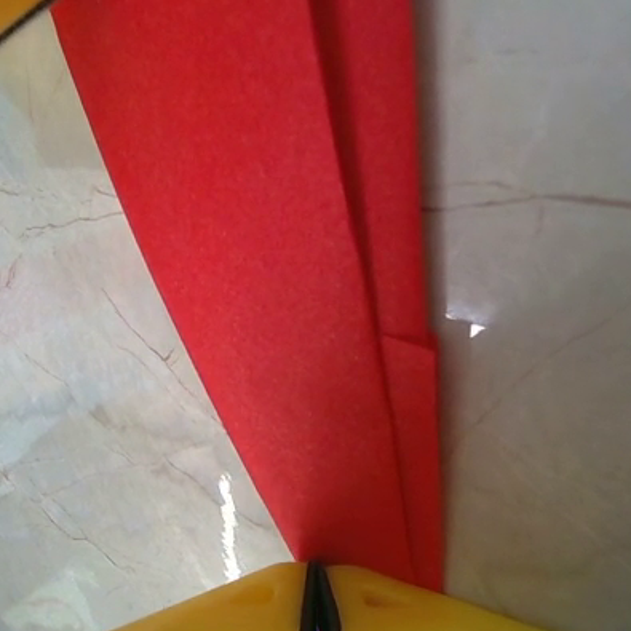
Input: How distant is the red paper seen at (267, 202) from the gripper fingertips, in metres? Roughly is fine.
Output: 0.06
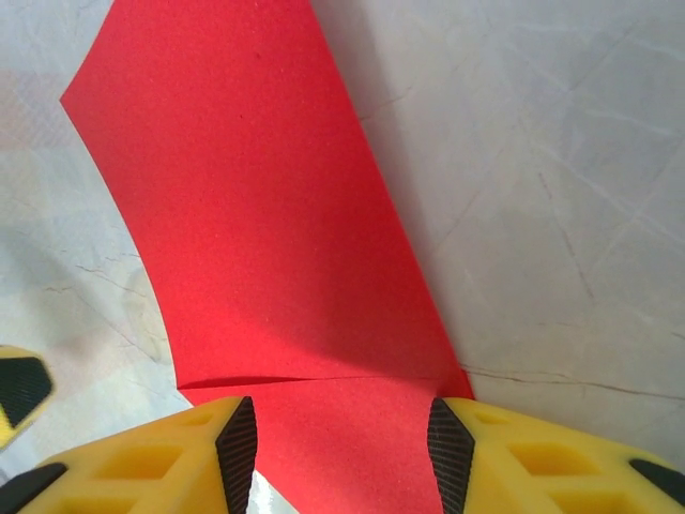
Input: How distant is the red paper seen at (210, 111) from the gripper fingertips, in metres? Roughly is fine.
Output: 0.08
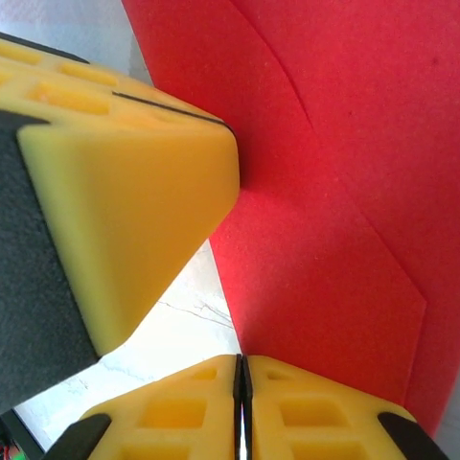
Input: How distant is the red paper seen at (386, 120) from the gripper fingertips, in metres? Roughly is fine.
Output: 0.07
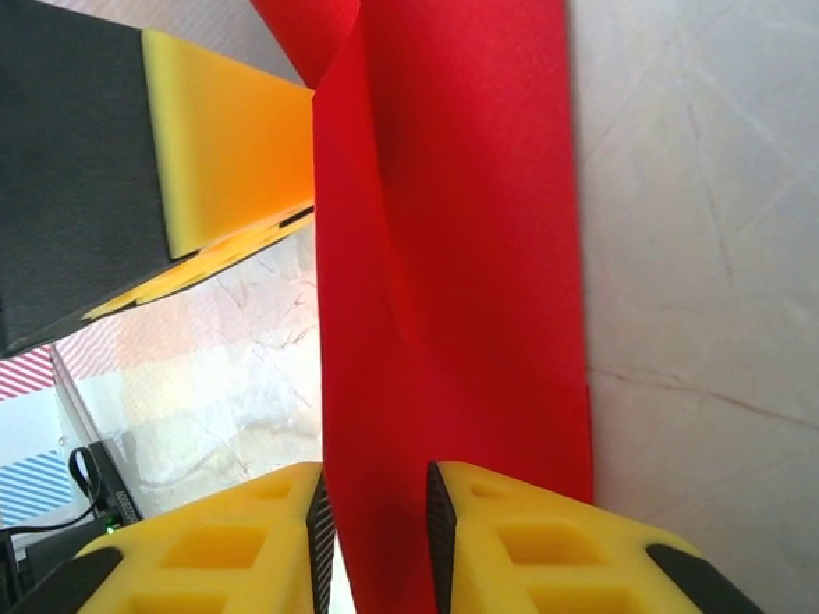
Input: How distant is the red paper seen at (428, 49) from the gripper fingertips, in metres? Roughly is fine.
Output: 0.08
